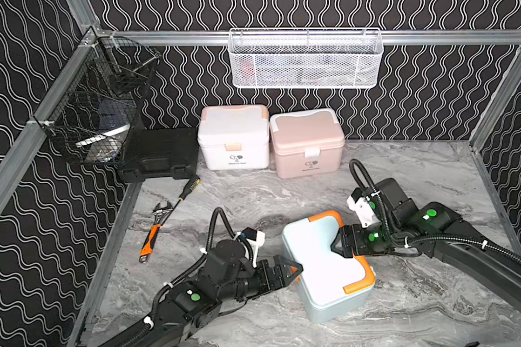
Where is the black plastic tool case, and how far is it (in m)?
(157, 151), 1.197 m
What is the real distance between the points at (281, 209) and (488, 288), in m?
0.608
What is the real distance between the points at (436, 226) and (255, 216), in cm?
59.9
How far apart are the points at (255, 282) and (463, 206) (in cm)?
70.8
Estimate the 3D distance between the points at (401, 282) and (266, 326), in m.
0.367
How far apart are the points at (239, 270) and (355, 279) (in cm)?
26.4
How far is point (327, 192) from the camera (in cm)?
109.4
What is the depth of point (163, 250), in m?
0.969
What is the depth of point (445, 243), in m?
0.532
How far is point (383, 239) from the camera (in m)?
0.676
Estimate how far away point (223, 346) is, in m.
0.816
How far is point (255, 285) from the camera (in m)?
0.705
